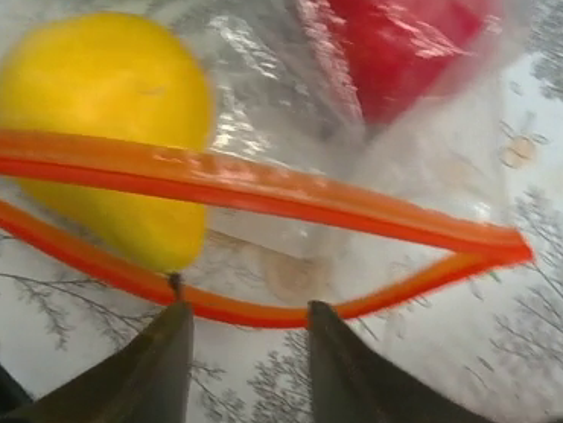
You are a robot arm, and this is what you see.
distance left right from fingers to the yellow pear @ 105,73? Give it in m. 0.034 m to the left
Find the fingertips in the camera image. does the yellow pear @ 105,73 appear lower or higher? higher
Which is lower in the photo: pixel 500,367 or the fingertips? pixel 500,367
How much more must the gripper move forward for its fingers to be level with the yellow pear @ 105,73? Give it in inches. around 1.6 in
